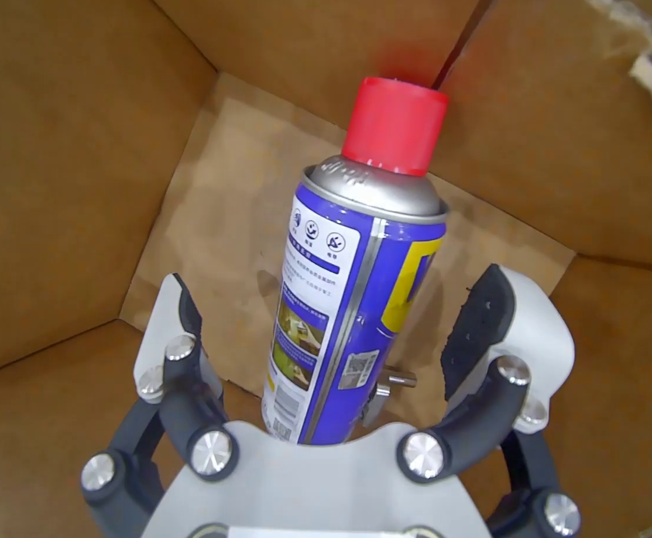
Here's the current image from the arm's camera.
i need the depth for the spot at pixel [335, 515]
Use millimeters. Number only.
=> 50
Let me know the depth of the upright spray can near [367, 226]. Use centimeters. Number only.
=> 8.8
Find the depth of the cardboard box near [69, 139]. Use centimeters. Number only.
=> 12.9
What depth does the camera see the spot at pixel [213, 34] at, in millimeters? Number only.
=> 137
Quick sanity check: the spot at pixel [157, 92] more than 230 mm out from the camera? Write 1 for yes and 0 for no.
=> 0
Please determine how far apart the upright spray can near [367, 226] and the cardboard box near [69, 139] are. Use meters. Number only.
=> 0.156
